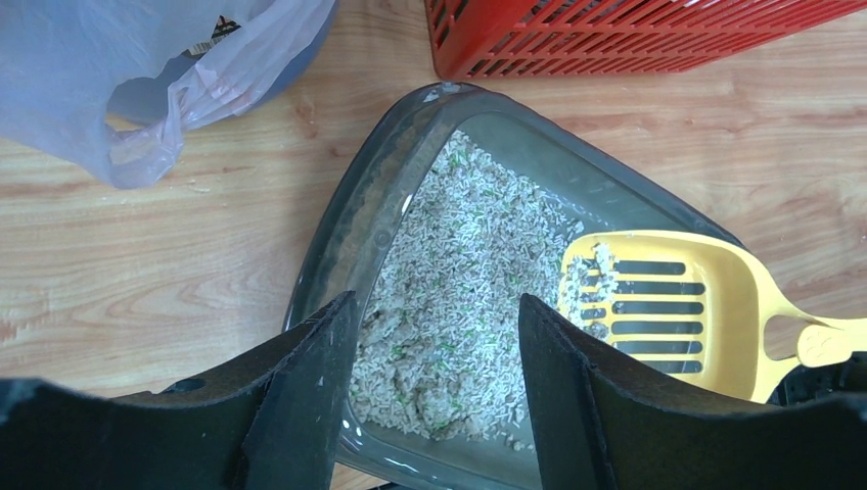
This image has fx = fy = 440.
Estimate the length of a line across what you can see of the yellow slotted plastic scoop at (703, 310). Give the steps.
Actual size ~ 13.2 cm
Opposite edges: (566, 251), (827, 364)
Size in the image = sqrt((827 - 566)**2 + (364 - 251)**2) = 284 px
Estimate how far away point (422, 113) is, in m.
0.263
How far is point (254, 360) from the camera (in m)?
0.087
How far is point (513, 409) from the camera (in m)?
0.364
